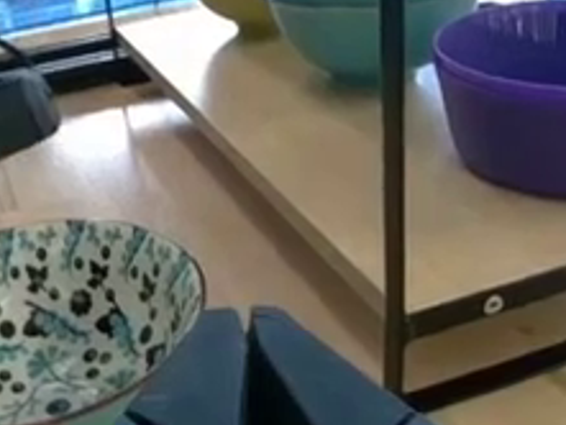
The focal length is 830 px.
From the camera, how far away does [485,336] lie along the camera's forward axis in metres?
0.340

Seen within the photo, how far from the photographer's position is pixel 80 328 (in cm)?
35.5

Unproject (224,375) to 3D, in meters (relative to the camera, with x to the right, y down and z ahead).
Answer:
(-0.006, 0.016, 0.083)

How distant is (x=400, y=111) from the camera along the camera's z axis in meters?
0.250

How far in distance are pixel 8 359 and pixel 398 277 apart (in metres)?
0.166

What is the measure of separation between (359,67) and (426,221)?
0.122 m

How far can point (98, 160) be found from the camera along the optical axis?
1.663 feet

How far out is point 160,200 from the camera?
45.9 centimetres

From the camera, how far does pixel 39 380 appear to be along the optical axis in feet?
1.089

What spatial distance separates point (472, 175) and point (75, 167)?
0.244 meters

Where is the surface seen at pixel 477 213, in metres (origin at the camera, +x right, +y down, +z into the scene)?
(0.075, 0.000, 0.344)

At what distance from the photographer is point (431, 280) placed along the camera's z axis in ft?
0.997

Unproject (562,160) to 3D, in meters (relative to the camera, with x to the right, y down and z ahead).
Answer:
(0.105, -0.020, 0.336)

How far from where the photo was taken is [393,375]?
0.302 meters

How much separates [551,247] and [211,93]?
0.221 meters

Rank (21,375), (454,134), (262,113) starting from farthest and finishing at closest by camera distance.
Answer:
(262,113)
(454,134)
(21,375)

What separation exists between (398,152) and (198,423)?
0.629 feet

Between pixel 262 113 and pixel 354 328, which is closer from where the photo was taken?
pixel 354 328

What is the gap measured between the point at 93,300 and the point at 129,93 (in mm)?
278

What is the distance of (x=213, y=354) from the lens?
8.9 cm

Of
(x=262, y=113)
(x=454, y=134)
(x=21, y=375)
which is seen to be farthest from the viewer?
(x=262, y=113)

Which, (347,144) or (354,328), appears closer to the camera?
(354,328)
